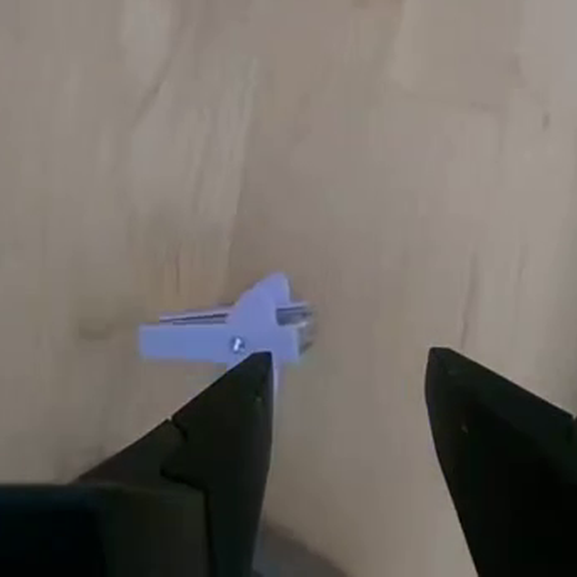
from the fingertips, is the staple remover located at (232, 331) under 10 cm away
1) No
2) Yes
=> 2
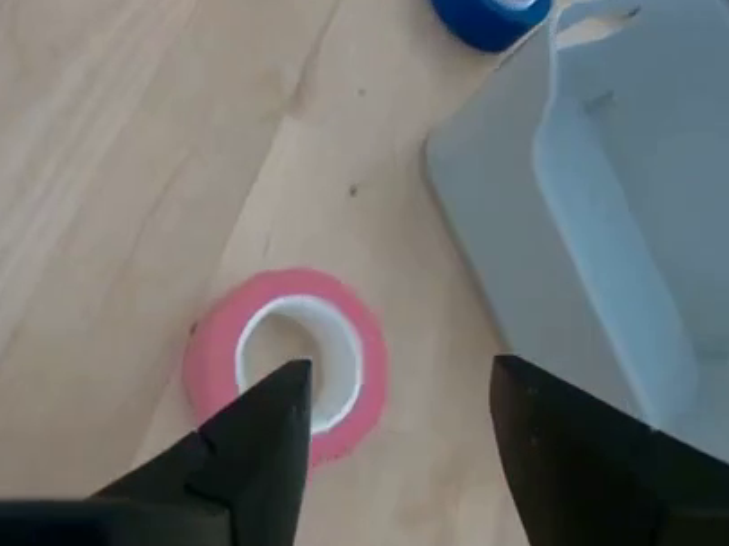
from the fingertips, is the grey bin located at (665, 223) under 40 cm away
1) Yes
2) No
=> 1
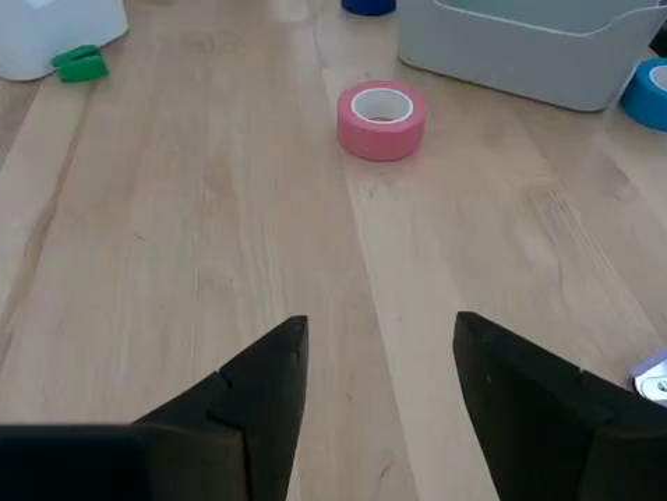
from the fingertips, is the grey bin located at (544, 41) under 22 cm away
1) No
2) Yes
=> 1
